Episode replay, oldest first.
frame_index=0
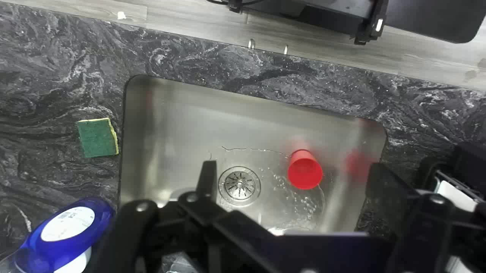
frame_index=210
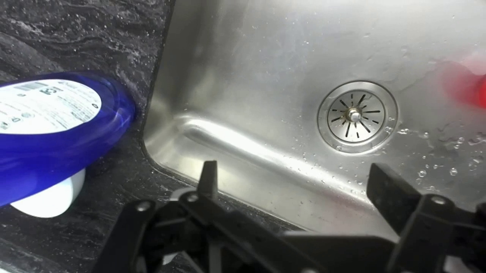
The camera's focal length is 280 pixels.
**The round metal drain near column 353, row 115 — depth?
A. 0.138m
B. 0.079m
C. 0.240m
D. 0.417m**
D.

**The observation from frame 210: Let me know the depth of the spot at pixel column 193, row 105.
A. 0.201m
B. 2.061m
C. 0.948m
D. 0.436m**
D.

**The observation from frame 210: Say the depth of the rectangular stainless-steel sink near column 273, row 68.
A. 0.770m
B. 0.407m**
B.

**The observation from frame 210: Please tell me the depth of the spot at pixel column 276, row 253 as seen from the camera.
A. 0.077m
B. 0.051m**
A.

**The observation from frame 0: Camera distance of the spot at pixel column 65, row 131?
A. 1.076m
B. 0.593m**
B.

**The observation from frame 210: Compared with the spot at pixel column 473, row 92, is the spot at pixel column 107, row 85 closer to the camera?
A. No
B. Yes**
B.

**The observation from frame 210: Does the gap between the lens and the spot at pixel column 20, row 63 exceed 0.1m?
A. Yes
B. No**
A.

